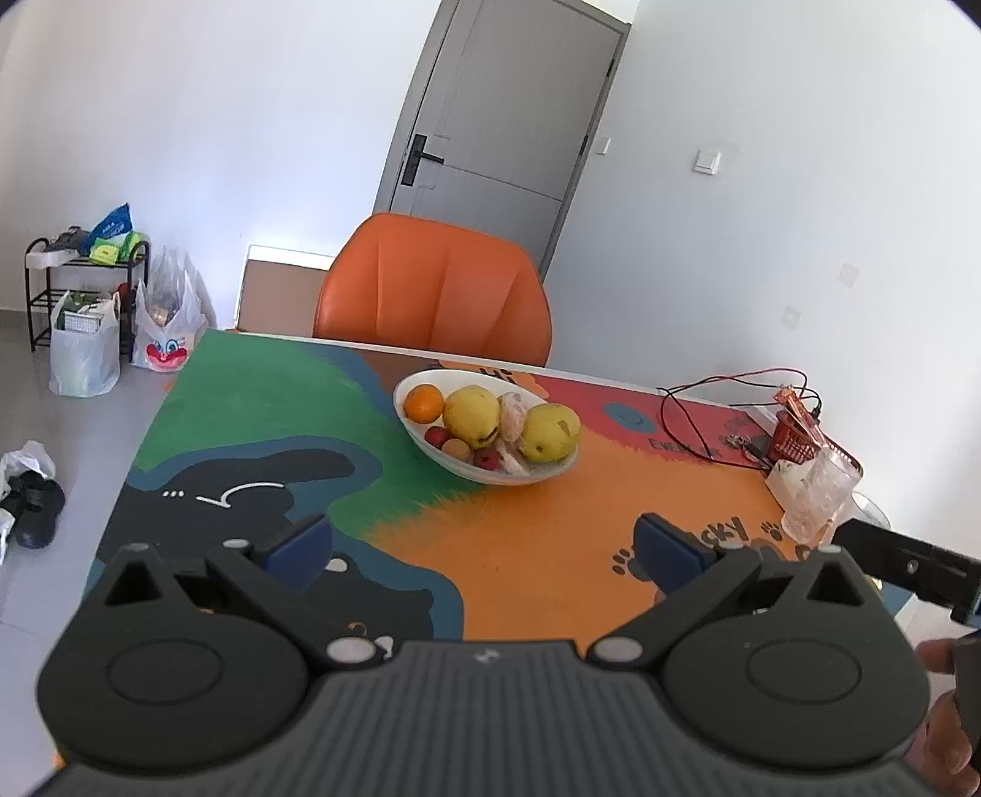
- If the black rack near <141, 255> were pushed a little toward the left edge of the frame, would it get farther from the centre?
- yes
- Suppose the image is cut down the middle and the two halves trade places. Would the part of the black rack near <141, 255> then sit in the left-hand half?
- no
